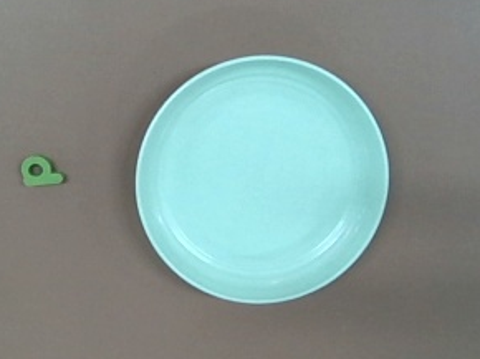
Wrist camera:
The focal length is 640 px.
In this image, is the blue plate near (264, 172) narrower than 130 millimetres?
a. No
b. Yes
a. No
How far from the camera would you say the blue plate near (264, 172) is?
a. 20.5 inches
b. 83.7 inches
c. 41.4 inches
a. 20.5 inches
